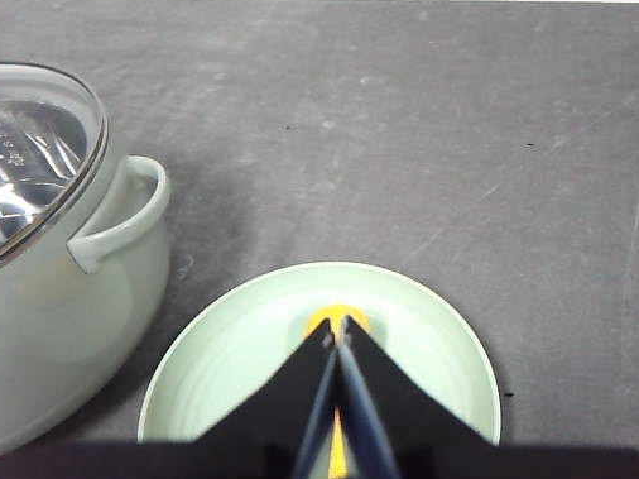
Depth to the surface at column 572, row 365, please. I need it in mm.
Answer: About 344 mm
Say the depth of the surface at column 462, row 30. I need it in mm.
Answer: About 650 mm
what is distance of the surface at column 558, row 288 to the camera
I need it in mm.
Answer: About 383 mm
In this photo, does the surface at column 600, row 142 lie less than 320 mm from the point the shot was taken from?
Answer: No
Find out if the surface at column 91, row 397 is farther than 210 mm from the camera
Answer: Yes
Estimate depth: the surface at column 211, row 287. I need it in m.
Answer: About 0.428 m
